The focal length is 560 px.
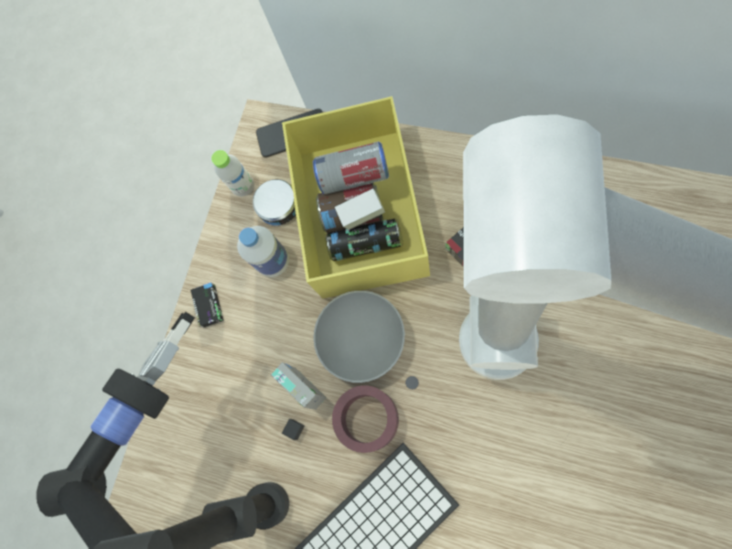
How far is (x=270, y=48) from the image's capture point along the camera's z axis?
7.148 ft

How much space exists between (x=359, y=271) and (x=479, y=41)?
539 millimetres

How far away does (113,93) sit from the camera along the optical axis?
7.302 ft

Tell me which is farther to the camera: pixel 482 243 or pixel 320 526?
pixel 320 526

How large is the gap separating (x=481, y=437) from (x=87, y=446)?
58.4cm

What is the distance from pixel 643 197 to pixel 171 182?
1641 mm

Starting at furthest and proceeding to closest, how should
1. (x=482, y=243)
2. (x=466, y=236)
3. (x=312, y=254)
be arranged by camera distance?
1. (x=312, y=254)
2. (x=466, y=236)
3. (x=482, y=243)

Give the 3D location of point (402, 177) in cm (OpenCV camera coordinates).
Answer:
(6.9, -18.5, 106.4)

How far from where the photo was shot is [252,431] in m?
0.977

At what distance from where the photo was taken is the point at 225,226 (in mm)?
1091

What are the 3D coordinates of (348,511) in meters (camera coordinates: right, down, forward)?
(-0.029, 0.383, 0.904)

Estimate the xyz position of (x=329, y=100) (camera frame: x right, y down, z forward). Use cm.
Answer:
(-9.4, -45.1, 145.1)

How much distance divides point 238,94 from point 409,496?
1716 mm

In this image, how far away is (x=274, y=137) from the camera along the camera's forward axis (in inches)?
44.08

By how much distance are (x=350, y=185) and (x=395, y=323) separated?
0.823 ft

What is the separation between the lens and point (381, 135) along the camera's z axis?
1091mm

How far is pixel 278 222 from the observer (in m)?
1.057

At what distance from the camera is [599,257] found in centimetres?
35.6

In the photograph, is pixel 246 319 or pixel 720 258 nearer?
pixel 720 258

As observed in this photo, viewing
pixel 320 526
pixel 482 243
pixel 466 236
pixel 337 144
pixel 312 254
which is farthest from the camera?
pixel 337 144

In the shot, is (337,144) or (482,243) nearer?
(482,243)

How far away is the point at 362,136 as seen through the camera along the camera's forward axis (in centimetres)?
108.2

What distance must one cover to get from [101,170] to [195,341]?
1.401m
